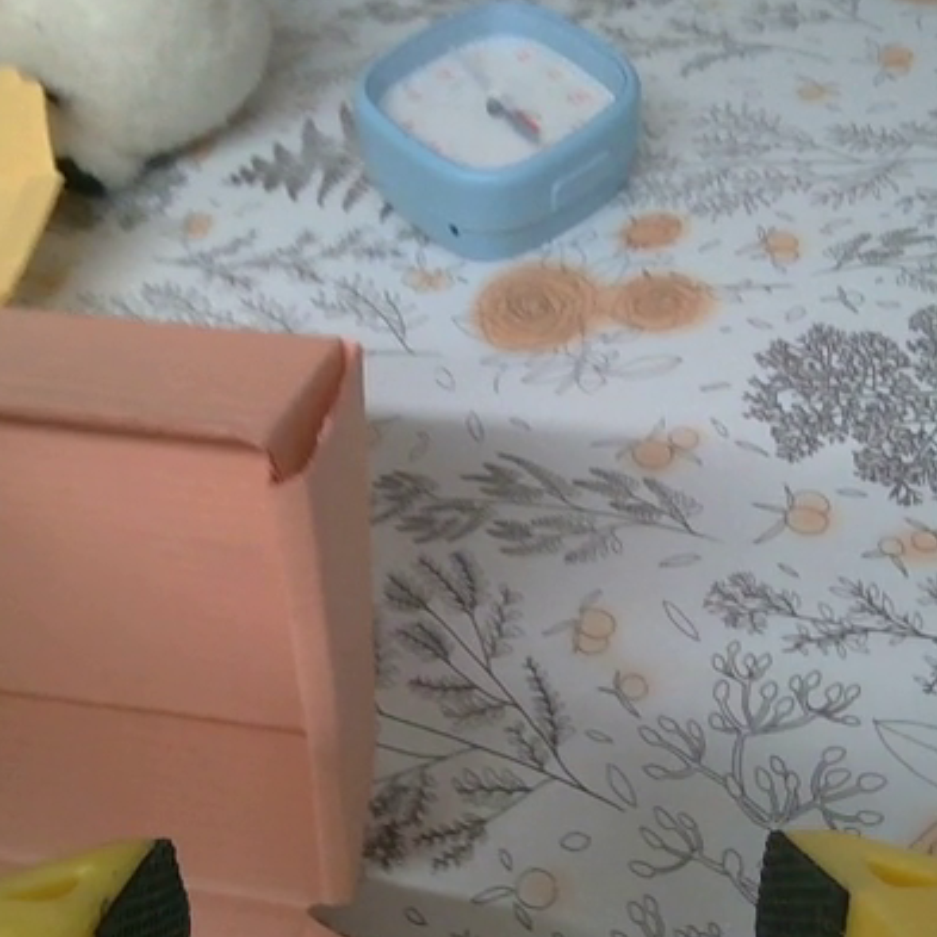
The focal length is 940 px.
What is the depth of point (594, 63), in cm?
34.4
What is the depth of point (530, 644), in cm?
24.5
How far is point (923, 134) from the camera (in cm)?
35.1
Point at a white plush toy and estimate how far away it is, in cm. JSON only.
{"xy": [146, 46], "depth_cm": 34.6}
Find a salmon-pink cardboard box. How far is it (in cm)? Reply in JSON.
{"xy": [60, 547], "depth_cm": 18.5}
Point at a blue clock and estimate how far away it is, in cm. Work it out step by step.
Location: (499, 118)
Opposite edges: (387, 201), (613, 50)
Span in the image = sqrt((613 - 387)**2 + (201 - 50)**2) = 272 px
Real span ~ 9.9 cm
Depth = focal length * real span / span in the image = 940 * 9.9 / 272 = 34.2 cm
